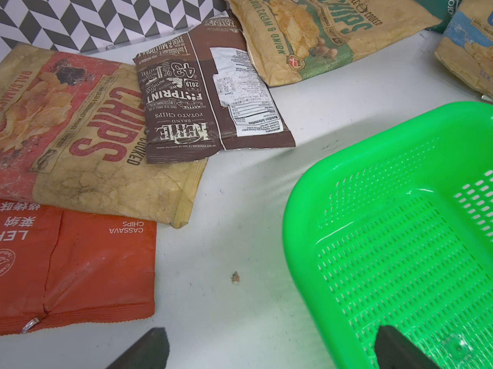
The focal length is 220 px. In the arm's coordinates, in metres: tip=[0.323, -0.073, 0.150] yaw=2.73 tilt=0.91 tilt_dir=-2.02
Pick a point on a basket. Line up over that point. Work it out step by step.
Basket: pixel (423, 223)
Going straight down, the gripper lands at: (251, 322)
Error right in the image ≈ 0.200 m
Error up in the image ≈ 0.098 m
Image right, in the arm's axes = (cos(yaw), sin(yaw)) = (cos(2.73), sin(2.73)) = (-0.916, 0.400)
Image up, in the arm's axes = (-sin(yaw), cos(yaw)) = (-0.400, -0.916)
Move = error right * image right + error up * image up = 0.200 * (-0.916, 0.400) + 0.098 * (-0.400, -0.916) = (-0.222, -0.010) m
Target = tip + move = (0.323, -0.073) + (-0.222, -0.010) = (0.101, -0.083) m
Length of the move = sqrt((-0.222)^2 + (-0.010)^2) = 0.222 m
Lined up to begin with (within 0.02 m)? 0.222 >= 0.02, so no
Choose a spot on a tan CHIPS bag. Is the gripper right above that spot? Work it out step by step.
Tan CHIPS bag: pixel (39, 138)
Going straight down, the gripper lands at: (251, 322)
Error right in the image ≈ -0.220 m
Error up in the image ≈ 0.159 m
Image right, in the arm's axes = (cos(yaw), sin(yaw)) = (cos(2.73), sin(2.73)) = (-0.916, 0.400)
Image up, in the arm's axes = (-sin(yaw), cos(yaw)) = (-0.400, -0.916)
Move = error right * image right + error up * image up = -0.220 * (-0.916, 0.400) + 0.159 * (-0.400, -0.916) = (0.138, -0.234) m
Target = tip + move = (0.323, -0.073) + (0.138, -0.234) = (0.461, -0.307) m
Length of the move = sqrt(0.138^2 + (-0.234)^2) = 0.272 m
Lined up (within 0.02 m)? 0.272 >= 0.02, so no
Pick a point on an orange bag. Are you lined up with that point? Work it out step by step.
Orange bag: pixel (4, 251)
Going straight down, the gripper lands at: (251, 322)
Error right in the image ≈ -0.220 m
Error up in the image ≈ 0.054 m
Image right, in the arm's axes = (cos(yaw), sin(yaw)) = (cos(2.73), sin(2.73)) = (-0.916, 0.400)
Image up, in the arm's axes = (-sin(yaw), cos(yaw)) = (-0.400, -0.916)
Move = error right * image right + error up * image up = -0.220 * (-0.916, 0.400) + 0.054 * (-0.400, -0.916) = (0.180, -0.137) m
Target = tip + move = (0.323, -0.073) + (0.180, -0.137) = (0.503, -0.210) m
Length of the move = sqrt(0.180^2 + (-0.137)^2) = 0.226 m
Lined up (within 0.02 m)? 0.226 >= 0.02, so no
